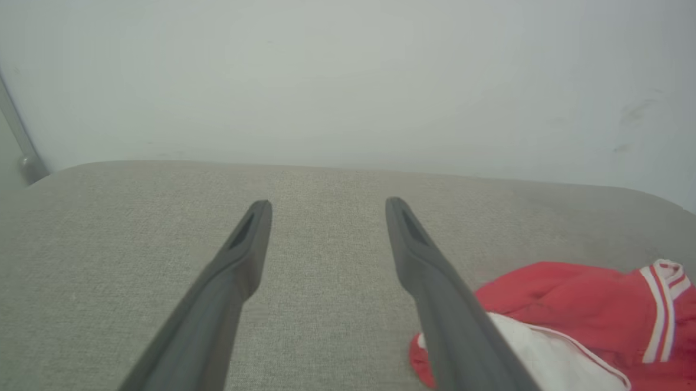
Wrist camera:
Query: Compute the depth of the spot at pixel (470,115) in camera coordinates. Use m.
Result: 0.638 meters
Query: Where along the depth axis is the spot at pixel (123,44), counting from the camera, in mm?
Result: 511 millimeters
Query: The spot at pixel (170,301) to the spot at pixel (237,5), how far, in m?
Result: 0.501 meters
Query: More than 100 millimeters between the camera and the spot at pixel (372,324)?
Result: Yes
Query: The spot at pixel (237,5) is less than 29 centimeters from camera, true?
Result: No
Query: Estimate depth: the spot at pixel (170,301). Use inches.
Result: 9.2 inches
